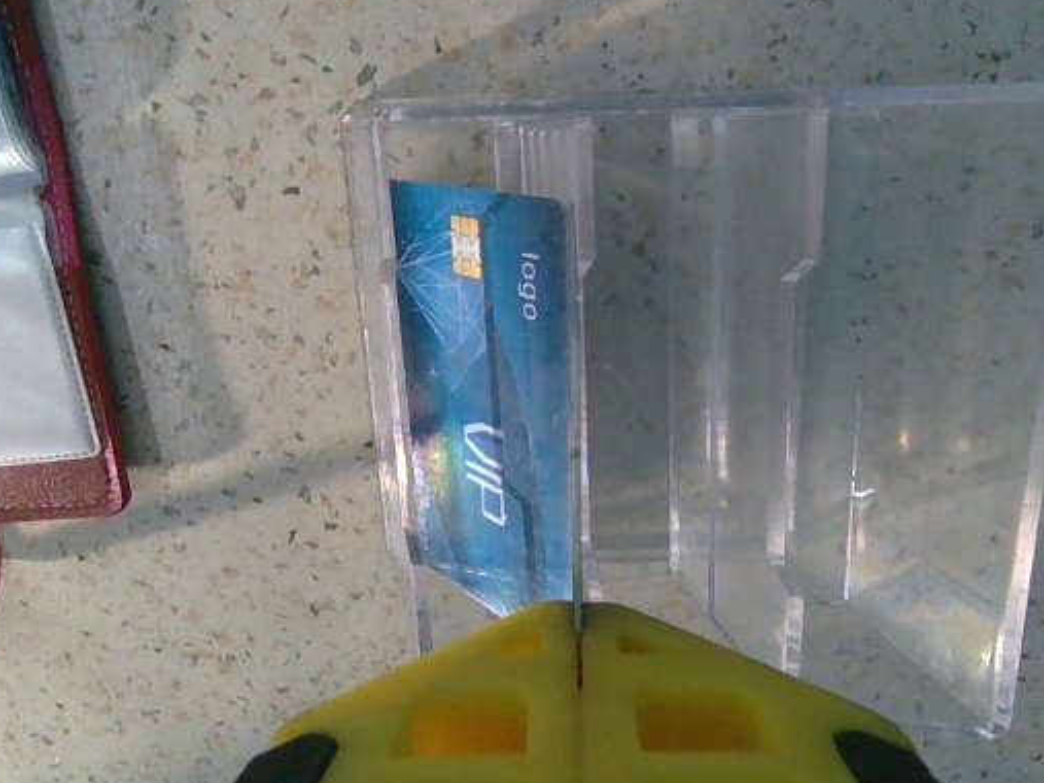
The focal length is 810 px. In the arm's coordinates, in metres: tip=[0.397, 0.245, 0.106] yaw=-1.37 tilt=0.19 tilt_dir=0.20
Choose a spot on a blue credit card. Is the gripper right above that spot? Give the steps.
Blue credit card: pixel (484, 378)
Where the gripper would land: (579, 479)
Gap right in the picture ≈ -0.016 m
Gap up in the picture ≈ 0.015 m
Picture right, in the arm's axes = (cos(yaw), sin(yaw)) = (cos(-1.37), sin(-1.37)) = (0.199, -0.980)
Picture up, in the arm's axes = (-sin(yaw), cos(yaw)) = (0.980, 0.199)
Move = gap right × picture right + gap up × picture up = -0.016 × (0.199, -0.980) + 0.015 × (0.980, 0.199) = (0.012, 0.019) m
New position = tip + move = (0.397, 0.245) + (0.012, 0.019) = (0.409, 0.264) m
Distance to move = √(0.012² + 0.019²) = 0.022 m
Lined up (within 0.02 m)? 0.022 ≥ 0.02, so no
